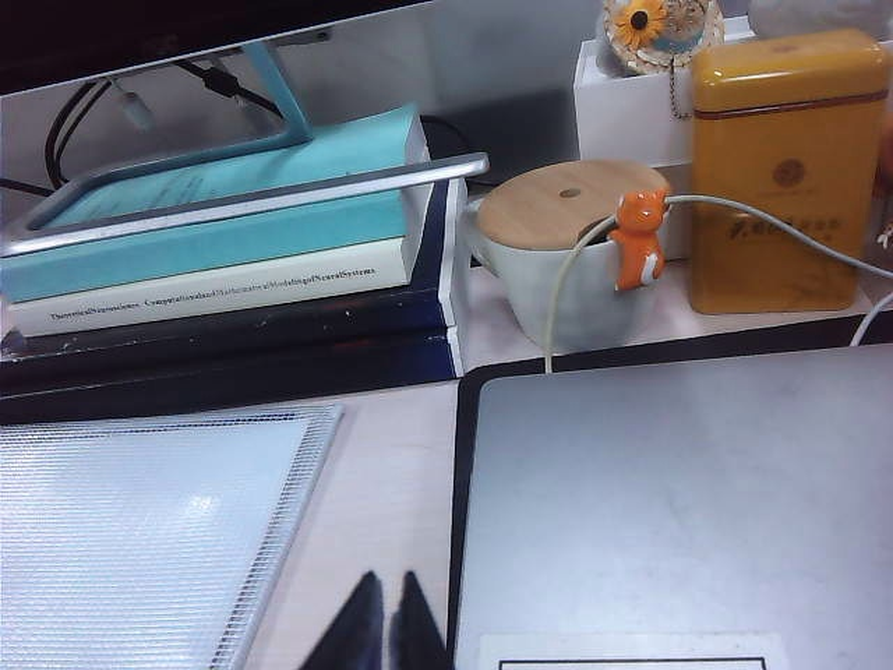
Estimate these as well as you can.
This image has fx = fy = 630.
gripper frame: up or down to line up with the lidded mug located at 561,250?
Down.

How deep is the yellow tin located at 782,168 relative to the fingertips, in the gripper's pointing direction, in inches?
10.0 in.

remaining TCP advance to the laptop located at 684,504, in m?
0.106 m.

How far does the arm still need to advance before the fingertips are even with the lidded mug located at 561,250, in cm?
23.0 cm.

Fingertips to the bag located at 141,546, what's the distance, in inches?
9.9 in.

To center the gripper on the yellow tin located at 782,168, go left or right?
Right.

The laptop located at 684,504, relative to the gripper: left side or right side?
Right.

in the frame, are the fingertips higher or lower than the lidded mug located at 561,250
Lower.

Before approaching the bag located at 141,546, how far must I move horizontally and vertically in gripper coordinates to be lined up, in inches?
5.5 in to the left / 6.2 in down.

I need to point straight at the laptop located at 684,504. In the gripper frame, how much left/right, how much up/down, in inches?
3.6 in to the right / 3.7 in down.

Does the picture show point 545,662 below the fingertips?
Yes.

